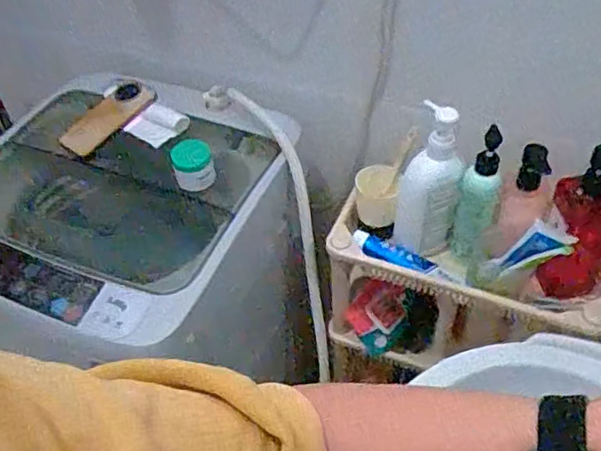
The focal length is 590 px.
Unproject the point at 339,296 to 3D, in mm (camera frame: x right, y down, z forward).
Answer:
(69, 125, 1055)

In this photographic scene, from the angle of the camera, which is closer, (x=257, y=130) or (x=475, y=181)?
(x=475, y=181)

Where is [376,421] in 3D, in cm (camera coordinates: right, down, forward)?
(4.1, 10.6, 32.1)

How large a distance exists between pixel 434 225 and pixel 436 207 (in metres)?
0.032

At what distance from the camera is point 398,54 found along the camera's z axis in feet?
3.151

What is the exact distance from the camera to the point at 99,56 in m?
1.201

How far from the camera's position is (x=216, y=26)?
103.3cm

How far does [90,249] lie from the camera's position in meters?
0.966

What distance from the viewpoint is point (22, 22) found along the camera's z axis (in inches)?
45.52

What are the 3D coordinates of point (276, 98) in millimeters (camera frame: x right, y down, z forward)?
(-45, -238, 1110)

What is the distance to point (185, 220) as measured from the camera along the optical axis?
3.032 feet

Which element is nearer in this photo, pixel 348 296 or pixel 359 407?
pixel 359 407

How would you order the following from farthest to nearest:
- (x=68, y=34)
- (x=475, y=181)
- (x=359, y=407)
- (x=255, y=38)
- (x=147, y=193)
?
(x=68, y=34) > (x=255, y=38) > (x=147, y=193) > (x=475, y=181) > (x=359, y=407)

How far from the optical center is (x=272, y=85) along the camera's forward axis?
108.9 cm

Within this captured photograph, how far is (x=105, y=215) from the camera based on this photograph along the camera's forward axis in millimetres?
948

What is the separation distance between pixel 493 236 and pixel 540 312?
0.120 meters

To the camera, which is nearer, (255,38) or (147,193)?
(147,193)

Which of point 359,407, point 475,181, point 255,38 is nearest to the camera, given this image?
point 359,407

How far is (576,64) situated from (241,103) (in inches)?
19.68

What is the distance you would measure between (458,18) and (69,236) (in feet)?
2.294

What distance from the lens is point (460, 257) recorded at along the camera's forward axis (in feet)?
2.929

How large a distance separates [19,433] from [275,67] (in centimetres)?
92.1

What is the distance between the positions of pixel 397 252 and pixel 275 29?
1.394 ft
